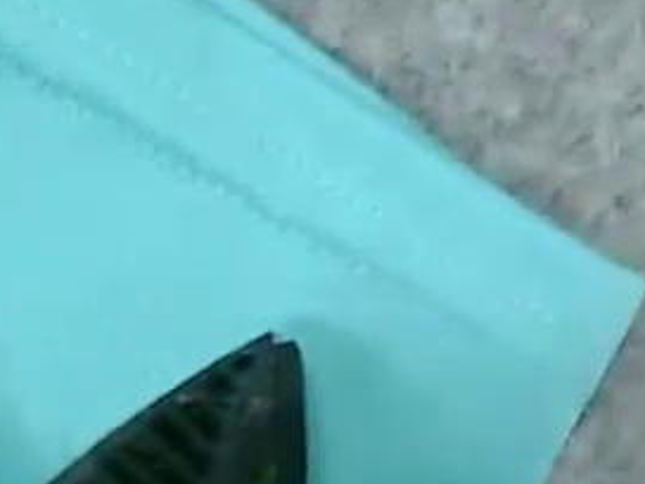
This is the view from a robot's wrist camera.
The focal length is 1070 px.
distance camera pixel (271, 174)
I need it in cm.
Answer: About 12.8 cm.
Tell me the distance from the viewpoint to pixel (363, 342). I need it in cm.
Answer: About 13.2 cm.
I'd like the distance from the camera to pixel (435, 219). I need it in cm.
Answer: About 13.1 cm.
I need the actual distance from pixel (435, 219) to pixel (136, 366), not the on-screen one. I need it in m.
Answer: About 0.040 m.
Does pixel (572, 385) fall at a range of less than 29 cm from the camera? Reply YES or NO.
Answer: YES.
